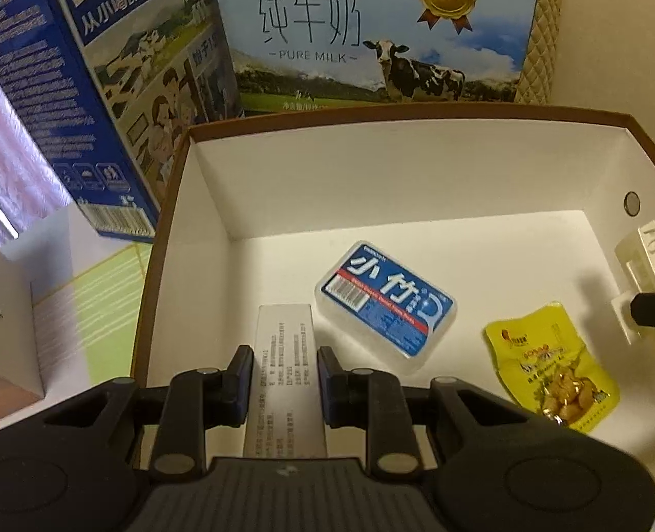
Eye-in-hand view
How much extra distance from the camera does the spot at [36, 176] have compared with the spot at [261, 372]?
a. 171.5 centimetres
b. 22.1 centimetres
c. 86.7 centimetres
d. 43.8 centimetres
c.

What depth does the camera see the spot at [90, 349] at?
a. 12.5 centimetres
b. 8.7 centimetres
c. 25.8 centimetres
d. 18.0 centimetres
c.

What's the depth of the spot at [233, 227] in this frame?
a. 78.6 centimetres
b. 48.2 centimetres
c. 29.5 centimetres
c.

